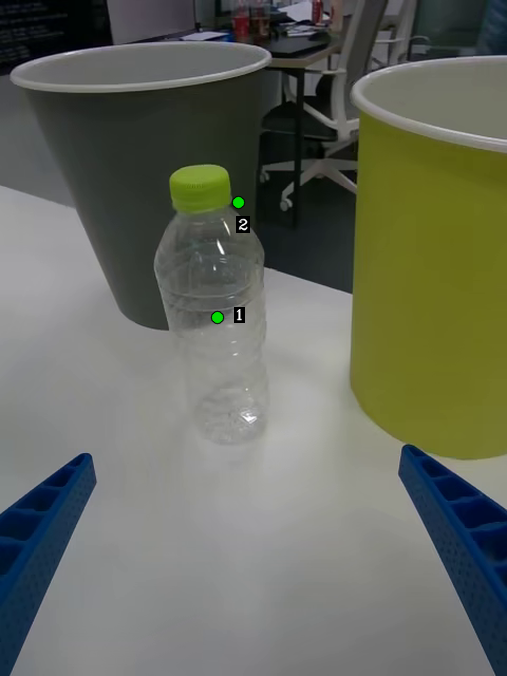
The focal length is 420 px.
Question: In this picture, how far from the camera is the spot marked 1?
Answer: roughly 24.1 cm

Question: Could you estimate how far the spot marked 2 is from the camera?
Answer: roughly 36.6 cm

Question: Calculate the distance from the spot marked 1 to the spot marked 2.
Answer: roughly 16.6 cm

